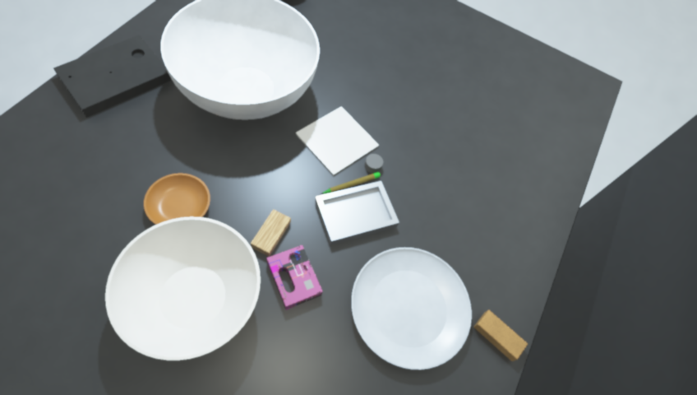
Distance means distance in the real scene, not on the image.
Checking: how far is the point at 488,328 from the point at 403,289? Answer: 132 millimeters
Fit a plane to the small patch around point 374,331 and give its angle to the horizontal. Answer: 22 deg
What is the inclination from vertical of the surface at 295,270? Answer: 90 deg
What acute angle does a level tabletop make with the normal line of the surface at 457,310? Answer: 65 deg
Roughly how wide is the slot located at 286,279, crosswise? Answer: 15 millimeters
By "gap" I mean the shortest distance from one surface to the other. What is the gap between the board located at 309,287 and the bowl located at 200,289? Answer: 36 millimeters
